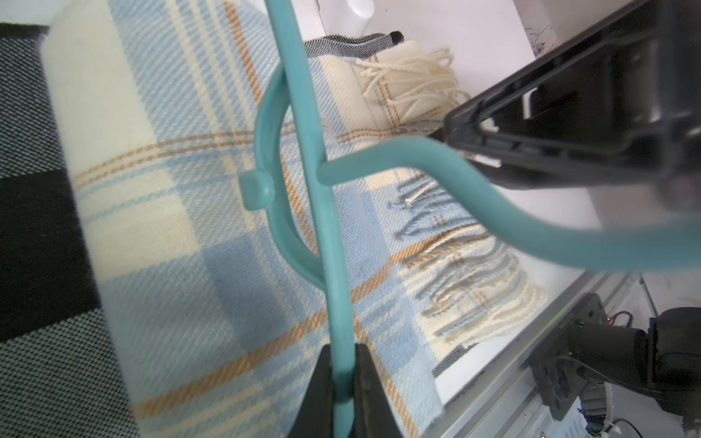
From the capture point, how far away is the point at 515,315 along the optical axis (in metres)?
0.209

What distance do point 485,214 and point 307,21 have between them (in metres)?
0.267

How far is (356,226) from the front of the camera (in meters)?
0.184

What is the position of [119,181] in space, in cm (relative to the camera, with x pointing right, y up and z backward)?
(-11.3, 1.6, -12.2)

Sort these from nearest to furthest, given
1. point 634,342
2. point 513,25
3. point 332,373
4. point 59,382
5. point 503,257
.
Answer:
point 332,373 < point 59,382 < point 503,257 < point 634,342 < point 513,25

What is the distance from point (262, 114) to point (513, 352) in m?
0.347

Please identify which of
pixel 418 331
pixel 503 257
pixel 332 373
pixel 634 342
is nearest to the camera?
pixel 332 373

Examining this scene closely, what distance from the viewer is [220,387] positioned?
127mm

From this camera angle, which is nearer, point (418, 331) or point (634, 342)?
point (418, 331)

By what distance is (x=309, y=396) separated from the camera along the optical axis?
2.69 inches

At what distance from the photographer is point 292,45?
2.60 inches

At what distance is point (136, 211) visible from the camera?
0.123m

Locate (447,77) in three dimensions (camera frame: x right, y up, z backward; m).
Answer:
(0.093, 0.119, -0.225)

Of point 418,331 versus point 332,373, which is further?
point 418,331

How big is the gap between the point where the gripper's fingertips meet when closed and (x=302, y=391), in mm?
70

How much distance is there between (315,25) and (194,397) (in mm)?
293

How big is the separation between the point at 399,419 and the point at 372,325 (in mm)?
64

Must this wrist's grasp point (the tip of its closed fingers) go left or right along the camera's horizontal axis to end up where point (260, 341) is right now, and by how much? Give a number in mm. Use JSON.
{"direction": "left", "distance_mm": 48}

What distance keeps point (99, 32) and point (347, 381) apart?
7.70 inches

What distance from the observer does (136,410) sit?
0.120m

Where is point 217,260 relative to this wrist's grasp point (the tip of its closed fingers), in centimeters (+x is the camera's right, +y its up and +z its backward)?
(-7.0, 2.8, -3.8)

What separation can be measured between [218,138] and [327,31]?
176 millimetres

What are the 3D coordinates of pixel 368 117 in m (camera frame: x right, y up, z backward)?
(0.020, 0.080, -0.214)

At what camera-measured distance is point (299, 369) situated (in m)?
0.144

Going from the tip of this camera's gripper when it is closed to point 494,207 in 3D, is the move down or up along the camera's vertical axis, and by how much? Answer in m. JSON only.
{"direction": "up", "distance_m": 0.052}

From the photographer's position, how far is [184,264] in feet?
0.417

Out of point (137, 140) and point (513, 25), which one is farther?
point (513, 25)
